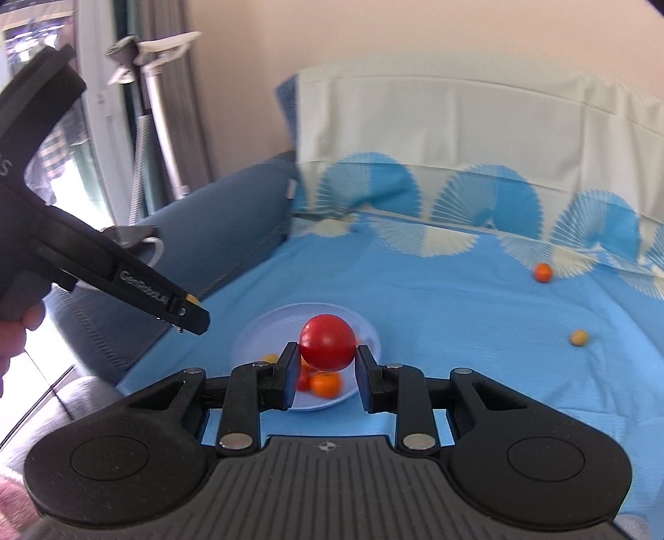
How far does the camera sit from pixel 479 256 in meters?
0.577

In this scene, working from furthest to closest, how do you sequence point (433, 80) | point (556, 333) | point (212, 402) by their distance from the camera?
point (433, 80) > point (556, 333) > point (212, 402)

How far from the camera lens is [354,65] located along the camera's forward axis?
61.8cm

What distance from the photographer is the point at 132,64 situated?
1.889 ft

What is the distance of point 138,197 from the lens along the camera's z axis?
76.7 centimetres

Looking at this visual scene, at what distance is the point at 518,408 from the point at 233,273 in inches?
22.52

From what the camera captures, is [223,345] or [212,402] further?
[223,345]

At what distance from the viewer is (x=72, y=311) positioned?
311mm

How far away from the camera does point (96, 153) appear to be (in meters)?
0.856

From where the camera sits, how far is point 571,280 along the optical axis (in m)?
0.473

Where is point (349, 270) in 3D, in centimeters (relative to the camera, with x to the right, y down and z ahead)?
(3.9, -1.6, 59.2)

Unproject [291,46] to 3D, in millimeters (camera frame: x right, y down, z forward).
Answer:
(-115, -707, 752)

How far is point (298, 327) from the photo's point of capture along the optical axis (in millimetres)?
466

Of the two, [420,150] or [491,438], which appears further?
[420,150]

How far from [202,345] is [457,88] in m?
0.709

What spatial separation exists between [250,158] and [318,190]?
0.458m

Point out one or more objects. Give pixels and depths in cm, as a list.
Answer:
- red tomato (327, 347): 12.6 cm

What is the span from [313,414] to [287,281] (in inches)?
11.37
